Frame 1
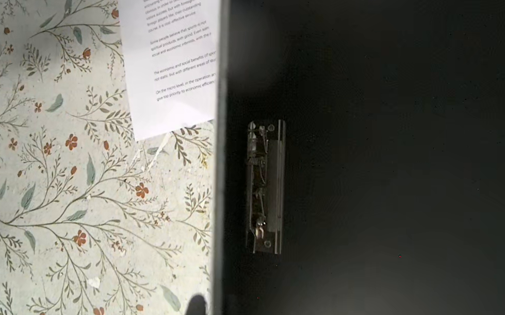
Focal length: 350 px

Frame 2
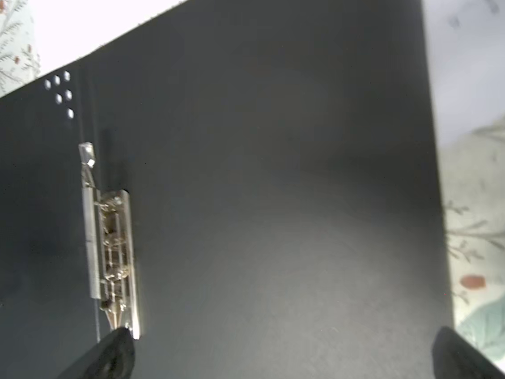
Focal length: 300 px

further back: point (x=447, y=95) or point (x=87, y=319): point (x=87, y=319)
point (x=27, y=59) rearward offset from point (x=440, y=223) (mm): 191
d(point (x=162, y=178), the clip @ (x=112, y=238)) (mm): 63
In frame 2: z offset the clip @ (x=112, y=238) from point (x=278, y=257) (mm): 72
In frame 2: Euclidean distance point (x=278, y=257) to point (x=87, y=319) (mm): 194
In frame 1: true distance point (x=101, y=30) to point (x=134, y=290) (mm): 252
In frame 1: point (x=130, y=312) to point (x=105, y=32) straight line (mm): 267
